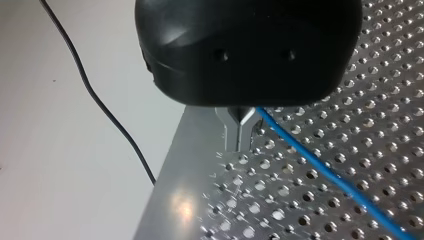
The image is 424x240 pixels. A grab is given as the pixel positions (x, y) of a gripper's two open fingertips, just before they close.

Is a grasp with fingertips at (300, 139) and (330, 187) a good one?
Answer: No

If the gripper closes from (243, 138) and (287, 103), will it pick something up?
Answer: No

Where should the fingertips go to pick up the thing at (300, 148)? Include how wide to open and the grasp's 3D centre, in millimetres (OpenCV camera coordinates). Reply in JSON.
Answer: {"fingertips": [[294, 180], [335, 144]], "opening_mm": 49, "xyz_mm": [86, 28, 263]}

